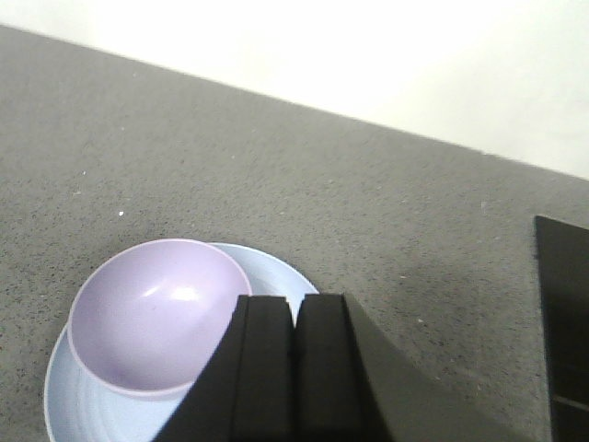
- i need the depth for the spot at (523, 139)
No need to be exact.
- 23 inches
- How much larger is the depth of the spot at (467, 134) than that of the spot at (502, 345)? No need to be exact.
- 8 inches
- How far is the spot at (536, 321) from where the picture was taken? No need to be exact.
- 17 inches
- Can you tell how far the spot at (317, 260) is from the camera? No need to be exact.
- 18 inches
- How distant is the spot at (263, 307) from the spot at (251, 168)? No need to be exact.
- 18 inches
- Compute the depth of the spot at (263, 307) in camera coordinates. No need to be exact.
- 4 inches
